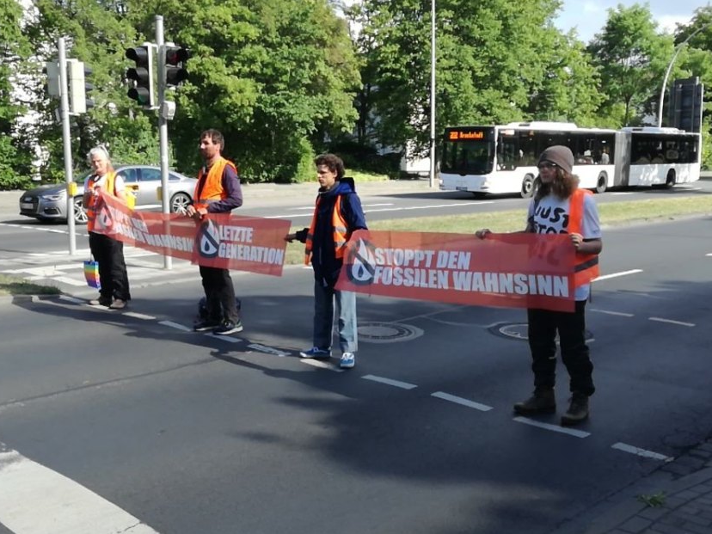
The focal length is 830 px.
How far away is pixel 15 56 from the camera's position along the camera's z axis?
31377 mm

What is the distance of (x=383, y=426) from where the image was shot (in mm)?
5622

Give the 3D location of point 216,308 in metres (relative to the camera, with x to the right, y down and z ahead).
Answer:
(-1.45, 0.43, 8.56)

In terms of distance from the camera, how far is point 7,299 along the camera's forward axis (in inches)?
399

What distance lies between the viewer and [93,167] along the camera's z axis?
9955mm

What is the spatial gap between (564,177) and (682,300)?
6.03 metres

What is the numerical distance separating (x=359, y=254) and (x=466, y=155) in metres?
26.3

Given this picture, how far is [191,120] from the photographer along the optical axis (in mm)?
36782

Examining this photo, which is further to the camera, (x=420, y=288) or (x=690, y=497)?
(x=420, y=288)

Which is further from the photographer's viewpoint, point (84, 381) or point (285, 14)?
point (285, 14)

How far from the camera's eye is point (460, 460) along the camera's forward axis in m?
5.05

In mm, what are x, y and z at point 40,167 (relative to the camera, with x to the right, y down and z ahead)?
(-12458, -3942, 32595)

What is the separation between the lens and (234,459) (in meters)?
5.02

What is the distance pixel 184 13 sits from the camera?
34389 mm

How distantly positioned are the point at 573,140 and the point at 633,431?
31690mm

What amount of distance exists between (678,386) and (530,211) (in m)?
2.11

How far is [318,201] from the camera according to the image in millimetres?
7142

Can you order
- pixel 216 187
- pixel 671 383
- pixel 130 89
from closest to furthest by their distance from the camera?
pixel 671 383 → pixel 216 187 → pixel 130 89

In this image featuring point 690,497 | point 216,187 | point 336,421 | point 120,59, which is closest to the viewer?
point 690,497

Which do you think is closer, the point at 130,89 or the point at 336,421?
the point at 336,421

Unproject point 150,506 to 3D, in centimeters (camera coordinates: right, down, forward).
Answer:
(-108, 125, 432)

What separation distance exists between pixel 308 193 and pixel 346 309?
27634mm

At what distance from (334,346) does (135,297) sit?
3.79 metres
